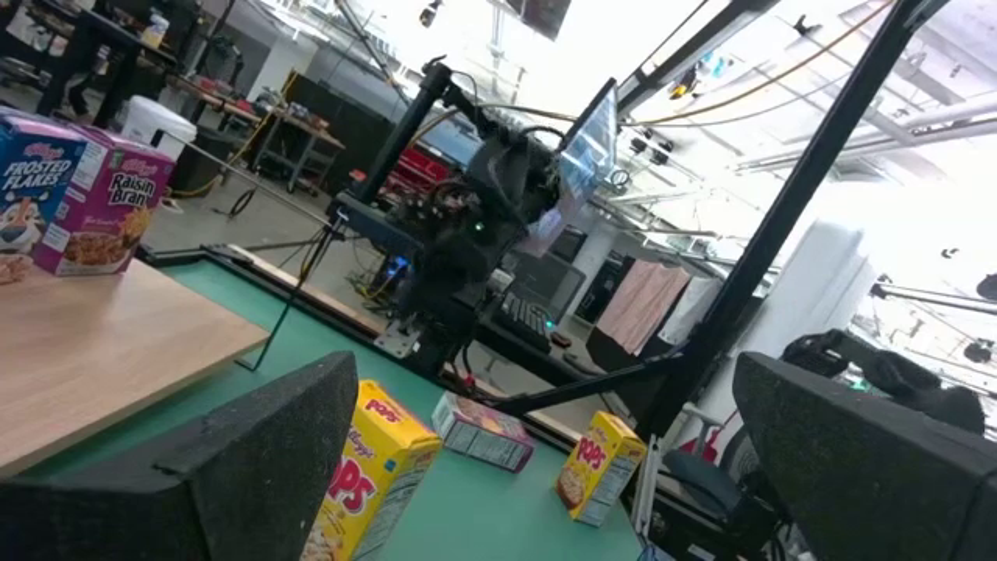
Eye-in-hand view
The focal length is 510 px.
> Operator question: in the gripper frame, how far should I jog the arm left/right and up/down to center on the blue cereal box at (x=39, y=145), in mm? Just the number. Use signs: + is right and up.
[-333, 28]
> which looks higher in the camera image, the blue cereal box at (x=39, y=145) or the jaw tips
the blue cereal box at (x=39, y=145)
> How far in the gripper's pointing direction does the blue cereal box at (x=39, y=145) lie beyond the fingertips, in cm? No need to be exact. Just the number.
26
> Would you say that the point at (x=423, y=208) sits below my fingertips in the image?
no
